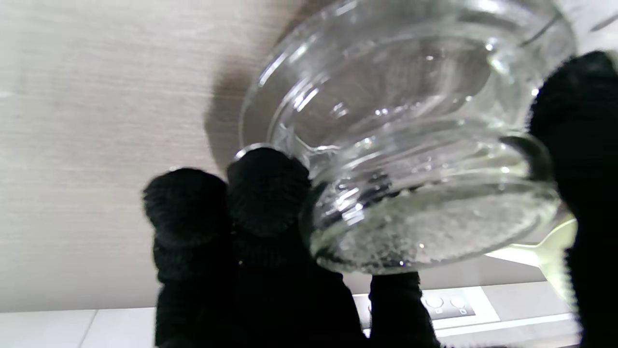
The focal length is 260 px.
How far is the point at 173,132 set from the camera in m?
0.093

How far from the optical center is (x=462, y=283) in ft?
1.418

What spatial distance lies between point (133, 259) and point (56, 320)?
0.286m

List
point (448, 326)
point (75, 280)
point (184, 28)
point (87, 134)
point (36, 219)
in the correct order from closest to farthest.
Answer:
point (184, 28) → point (87, 134) → point (36, 219) → point (75, 280) → point (448, 326)

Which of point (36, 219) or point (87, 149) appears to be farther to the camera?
point (36, 219)

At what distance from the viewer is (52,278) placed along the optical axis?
0.733 ft

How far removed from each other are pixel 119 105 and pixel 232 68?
39mm

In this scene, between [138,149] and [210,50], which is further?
[138,149]

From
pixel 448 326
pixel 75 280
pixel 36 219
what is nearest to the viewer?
pixel 36 219

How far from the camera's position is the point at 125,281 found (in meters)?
0.246

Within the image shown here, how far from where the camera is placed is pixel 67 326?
1.124ft

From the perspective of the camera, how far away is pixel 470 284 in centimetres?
44.7

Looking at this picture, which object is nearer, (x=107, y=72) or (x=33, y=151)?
(x=107, y=72)

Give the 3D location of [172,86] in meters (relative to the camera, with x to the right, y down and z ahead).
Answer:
(-0.042, -0.025, 0.077)

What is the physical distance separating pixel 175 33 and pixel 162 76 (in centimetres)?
1.5

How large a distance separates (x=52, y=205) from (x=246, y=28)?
0.136 metres

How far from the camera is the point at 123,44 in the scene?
6.6 cm

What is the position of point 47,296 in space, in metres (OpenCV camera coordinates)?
(-0.283, 0.132, 0.273)

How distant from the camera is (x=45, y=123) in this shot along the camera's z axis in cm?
8.4

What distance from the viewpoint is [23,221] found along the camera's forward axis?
0.136 metres

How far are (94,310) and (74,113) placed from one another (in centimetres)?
40.7

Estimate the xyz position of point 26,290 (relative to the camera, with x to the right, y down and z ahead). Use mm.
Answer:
(-280, 115, 249)

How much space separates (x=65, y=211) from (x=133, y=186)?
0.049 meters
